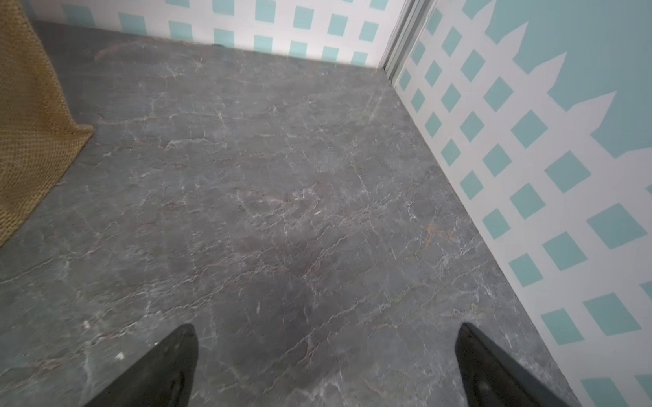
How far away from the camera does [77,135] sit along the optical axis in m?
0.23

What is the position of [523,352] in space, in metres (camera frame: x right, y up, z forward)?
(0.185, -0.130, 0.250)

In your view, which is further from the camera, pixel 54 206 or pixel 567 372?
pixel 567 372

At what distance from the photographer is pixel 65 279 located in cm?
18.3

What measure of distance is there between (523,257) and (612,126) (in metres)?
0.16

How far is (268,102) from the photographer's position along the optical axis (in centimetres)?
34.5

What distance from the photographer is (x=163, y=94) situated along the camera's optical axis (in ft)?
0.99

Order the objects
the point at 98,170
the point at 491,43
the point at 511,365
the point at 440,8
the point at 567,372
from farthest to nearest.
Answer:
the point at 440,8 → the point at 491,43 → the point at 567,372 → the point at 98,170 → the point at 511,365

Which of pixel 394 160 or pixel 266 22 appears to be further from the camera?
pixel 266 22

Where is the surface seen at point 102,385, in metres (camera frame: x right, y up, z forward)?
(-0.132, -0.101, 0.160)

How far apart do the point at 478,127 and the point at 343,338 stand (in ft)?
1.07

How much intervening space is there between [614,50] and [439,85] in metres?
0.22

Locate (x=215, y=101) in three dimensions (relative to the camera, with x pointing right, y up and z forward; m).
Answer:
(-0.134, 0.115, 0.318)

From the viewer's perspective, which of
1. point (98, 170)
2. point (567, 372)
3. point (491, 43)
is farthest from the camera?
point (491, 43)

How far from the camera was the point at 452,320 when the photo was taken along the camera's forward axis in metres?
0.25

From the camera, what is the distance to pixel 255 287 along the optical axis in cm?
21.4

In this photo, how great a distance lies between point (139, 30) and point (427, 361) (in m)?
0.53

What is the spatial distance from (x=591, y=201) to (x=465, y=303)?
0.16 m

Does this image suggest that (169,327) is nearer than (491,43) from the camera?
Yes

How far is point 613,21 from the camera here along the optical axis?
0.769 feet

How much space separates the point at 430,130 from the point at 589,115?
0.724ft

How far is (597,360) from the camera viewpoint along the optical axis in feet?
0.89

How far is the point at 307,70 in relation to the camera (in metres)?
0.41
